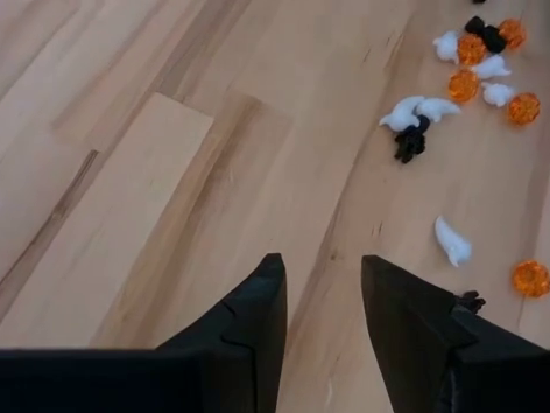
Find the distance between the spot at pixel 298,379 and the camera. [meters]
That's 0.206m.

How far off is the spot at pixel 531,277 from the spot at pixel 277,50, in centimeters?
My estimate is 22.7cm.

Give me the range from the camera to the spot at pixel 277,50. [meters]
Roughly 0.263m from the viewpoint.

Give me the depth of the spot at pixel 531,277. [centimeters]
Roughly 23.2cm.

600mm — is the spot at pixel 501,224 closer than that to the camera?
yes

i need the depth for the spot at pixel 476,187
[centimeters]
The spot at pixel 476,187 sits about 25.3cm away.

